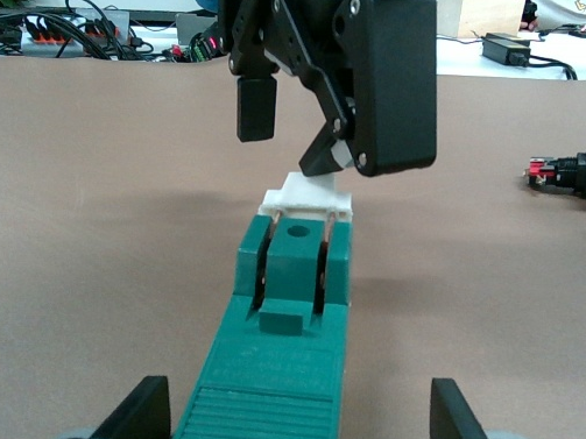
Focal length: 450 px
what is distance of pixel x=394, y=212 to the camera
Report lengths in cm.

~29.0 cm

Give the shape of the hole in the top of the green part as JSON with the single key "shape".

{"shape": "round"}

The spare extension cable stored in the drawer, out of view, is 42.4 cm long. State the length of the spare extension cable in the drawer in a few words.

42.4 cm

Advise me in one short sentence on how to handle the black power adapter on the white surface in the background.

Pick it up by its body rather than pulling on its cable.

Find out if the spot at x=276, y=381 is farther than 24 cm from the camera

no

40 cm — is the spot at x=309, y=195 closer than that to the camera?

yes

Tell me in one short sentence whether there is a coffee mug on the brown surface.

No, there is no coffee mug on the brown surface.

